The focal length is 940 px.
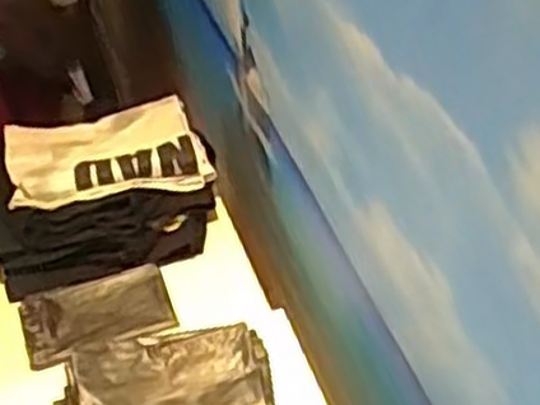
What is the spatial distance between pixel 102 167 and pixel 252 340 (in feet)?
0.926

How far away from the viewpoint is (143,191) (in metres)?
0.929

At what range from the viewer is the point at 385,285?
699 millimetres

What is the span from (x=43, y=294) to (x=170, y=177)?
16.9 cm

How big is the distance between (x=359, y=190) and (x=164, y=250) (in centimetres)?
30.1

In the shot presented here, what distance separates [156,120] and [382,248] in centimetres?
37.3

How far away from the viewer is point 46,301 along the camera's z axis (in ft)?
2.982

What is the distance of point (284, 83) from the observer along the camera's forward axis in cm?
82.4

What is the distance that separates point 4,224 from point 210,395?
1.058ft

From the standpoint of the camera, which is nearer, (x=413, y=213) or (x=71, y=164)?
(x=413, y=213)

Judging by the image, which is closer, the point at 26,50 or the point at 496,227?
the point at 496,227

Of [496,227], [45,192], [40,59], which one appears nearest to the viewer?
[496,227]

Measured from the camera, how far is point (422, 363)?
26.01 inches

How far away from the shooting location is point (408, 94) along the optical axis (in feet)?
1.835

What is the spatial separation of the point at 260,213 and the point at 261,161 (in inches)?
2.18

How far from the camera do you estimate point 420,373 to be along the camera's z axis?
0.664 m

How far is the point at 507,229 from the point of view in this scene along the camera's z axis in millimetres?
473

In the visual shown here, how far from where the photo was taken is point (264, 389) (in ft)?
2.373

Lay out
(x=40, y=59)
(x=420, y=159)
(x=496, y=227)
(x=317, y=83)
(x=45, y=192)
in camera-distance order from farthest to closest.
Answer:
(x=40, y=59), (x=45, y=192), (x=317, y=83), (x=420, y=159), (x=496, y=227)

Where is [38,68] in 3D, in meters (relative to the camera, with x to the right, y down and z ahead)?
(-0.289, -0.167, 1.173)

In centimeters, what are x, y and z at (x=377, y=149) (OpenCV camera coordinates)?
(7.2, -3.5, 63.1)

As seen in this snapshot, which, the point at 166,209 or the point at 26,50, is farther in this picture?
the point at 26,50

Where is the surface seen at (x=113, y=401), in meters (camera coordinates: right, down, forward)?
(-0.120, 0.153, 0.713)
